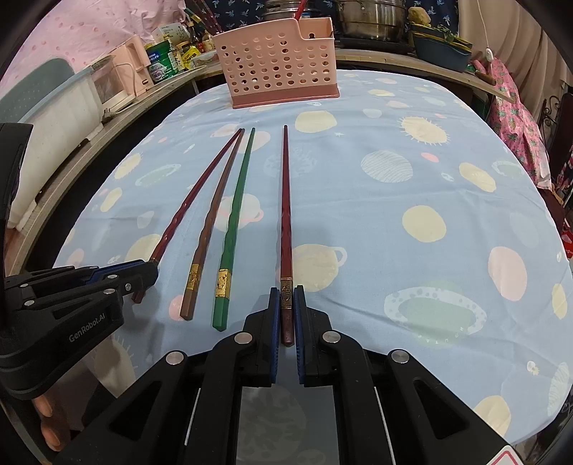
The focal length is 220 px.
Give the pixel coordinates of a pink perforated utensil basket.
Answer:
(277,70)

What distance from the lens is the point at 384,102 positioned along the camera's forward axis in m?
0.268

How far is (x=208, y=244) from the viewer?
0.162 m

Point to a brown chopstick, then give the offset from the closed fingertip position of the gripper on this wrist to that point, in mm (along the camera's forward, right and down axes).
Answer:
(211, 225), offset (42, -62, -49)

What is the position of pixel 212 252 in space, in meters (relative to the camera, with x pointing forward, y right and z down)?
(0.157, -0.056, 0.009)

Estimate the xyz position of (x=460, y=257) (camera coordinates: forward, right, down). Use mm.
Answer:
(120, 119, 12)

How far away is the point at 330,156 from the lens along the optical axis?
0.201 m

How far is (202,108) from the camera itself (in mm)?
379

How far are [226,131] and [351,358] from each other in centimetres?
30.2

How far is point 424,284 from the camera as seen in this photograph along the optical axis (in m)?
0.117

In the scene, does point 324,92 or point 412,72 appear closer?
point 324,92

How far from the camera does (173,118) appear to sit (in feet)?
1.263

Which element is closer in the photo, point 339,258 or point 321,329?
point 321,329

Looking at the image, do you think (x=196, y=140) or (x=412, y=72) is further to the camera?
(x=412, y=72)

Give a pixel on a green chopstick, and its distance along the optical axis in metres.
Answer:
(235,225), 0.167 metres

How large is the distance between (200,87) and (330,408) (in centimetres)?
88.3

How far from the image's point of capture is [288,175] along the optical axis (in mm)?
191

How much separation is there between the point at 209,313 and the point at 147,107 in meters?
0.529

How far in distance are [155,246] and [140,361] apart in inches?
3.91

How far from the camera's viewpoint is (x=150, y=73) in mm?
584
